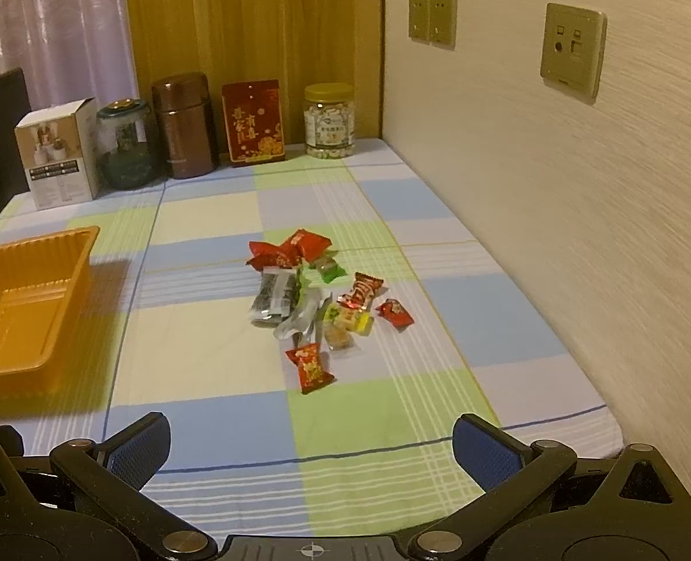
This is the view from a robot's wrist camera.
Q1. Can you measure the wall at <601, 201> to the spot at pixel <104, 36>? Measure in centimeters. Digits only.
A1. 172.0

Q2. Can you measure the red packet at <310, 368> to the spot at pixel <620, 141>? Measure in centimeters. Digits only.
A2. 35.3

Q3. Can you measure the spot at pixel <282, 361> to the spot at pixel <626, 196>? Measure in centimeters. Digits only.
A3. 36.1

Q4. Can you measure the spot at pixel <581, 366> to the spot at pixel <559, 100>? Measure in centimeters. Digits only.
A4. 27.9

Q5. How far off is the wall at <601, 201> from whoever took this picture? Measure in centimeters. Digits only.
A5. 35.7

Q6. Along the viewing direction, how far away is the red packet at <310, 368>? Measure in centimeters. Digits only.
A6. 38.6

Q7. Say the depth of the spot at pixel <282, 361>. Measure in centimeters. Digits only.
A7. 41.4

